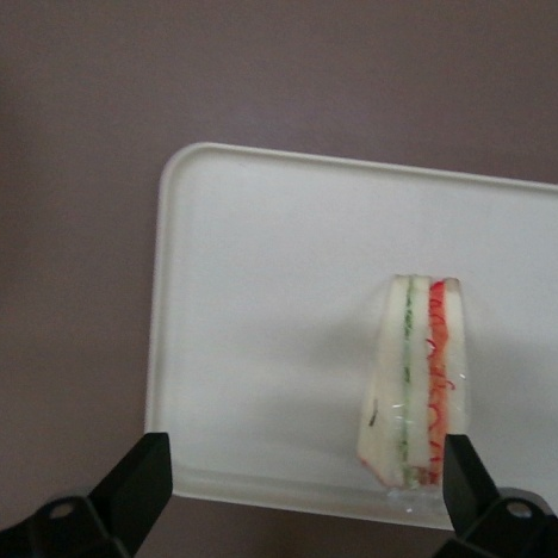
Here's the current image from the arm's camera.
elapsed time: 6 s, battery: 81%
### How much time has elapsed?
The elapsed time is 6 s.

### How far ahead of your fingertips is the tray at pixel [271, 298], counting only the way the gripper faces? In centimeters, please. Reply in plain English.
Close to 18.8 cm.

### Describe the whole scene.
A wrapped sandwich with green and red layers lies on a pale, round-cornered tray. The tray sits on a plain brownish surface, and two black gripper fingers reach in from the bottom corners.

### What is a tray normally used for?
Carrying or serving items

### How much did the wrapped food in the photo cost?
The photo doesn't show a price, so I can't tell what it cost.

